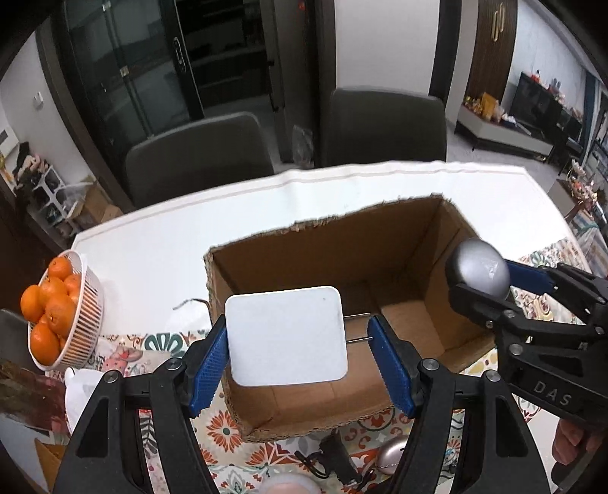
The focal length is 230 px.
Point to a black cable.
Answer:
(327, 462)

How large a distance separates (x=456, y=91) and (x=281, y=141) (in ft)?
6.998

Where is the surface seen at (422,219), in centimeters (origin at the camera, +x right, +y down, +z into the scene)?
(12.5, -4.0, 21.6)

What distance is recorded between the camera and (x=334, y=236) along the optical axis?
20.0 cm

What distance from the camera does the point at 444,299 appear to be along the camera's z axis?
0.244 m

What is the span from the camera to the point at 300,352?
9.5cm

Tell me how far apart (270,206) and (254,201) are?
0.121 feet

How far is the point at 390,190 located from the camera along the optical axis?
41.7 centimetres

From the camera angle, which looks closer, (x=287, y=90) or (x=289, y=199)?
(x=289, y=199)

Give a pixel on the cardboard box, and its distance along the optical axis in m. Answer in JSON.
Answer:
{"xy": [304, 258], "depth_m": 0.217}

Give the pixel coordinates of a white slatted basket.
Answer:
(89,304)

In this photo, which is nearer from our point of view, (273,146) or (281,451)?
(281,451)

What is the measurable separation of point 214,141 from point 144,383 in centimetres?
50.7

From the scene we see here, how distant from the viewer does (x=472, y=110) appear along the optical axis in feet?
5.053

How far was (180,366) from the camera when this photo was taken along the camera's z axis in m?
0.070

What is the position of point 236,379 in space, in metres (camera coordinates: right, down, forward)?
(-0.028, 0.053, 0.089)

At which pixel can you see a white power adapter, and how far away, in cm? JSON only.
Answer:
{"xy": [287, 336], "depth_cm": 9.8}

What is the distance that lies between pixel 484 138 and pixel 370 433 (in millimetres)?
2698

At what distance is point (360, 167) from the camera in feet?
1.505

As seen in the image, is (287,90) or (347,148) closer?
(347,148)

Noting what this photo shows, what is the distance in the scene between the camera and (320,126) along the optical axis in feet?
4.391
